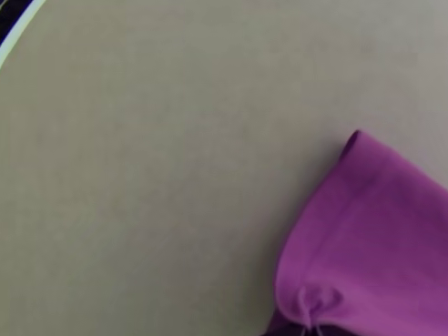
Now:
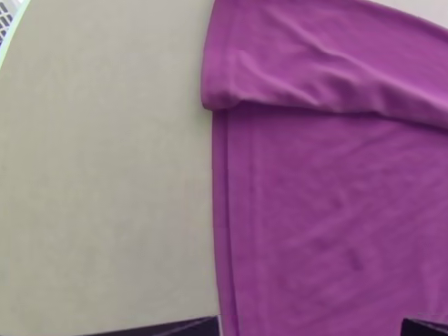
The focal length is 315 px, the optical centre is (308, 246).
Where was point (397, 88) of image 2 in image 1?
out of view
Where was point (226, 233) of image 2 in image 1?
out of view
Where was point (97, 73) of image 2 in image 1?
[101, 222]
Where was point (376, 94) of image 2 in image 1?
out of view
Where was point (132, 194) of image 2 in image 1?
out of view
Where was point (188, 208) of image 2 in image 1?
out of view
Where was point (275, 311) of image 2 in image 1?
out of view
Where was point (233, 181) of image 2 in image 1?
out of view
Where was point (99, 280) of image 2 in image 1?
out of view
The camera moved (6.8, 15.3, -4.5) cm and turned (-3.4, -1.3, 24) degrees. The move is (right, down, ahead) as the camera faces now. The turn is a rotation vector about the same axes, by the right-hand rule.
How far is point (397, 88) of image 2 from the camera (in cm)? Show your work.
Same point in image 1: out of view, so can't triangulate
Estimated depth ≈ 21.3 cm
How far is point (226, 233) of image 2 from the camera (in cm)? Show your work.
Same point in image 1: out of view, so can't triangulate
Estimated depth ≈ 21.5 cm
